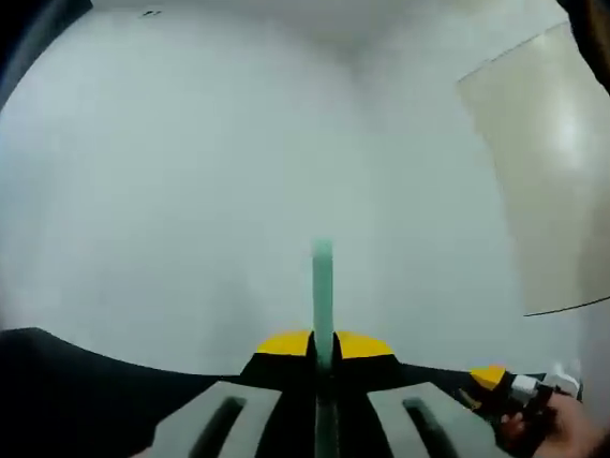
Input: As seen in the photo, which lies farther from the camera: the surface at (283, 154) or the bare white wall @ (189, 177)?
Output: The surface at (283, 154).
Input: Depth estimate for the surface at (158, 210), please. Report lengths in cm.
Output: 53.1cm.
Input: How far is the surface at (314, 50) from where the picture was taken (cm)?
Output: 95.5cm.
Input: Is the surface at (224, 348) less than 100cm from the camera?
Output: Yep.
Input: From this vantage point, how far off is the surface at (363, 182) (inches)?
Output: 34.7in.
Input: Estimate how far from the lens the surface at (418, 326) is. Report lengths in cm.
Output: 59.6cm.
